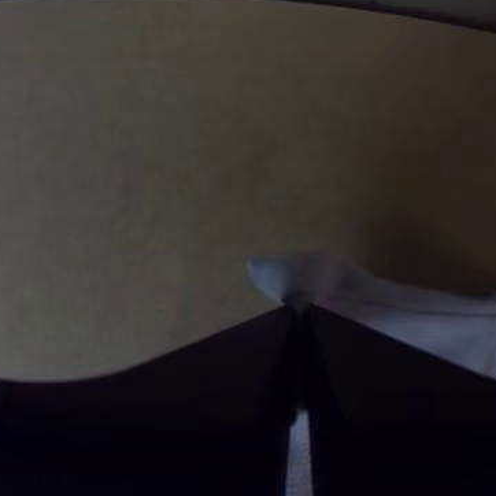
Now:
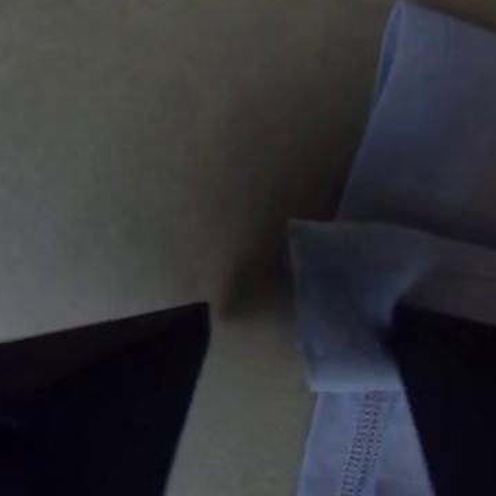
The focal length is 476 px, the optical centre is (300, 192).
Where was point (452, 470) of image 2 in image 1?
on the gripper
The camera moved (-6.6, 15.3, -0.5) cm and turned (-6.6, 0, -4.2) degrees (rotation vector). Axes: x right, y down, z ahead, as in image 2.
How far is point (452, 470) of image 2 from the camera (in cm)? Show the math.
In image 1: it moves with the camera, so can't triangulate
Estimated depth: about 7.1 cm
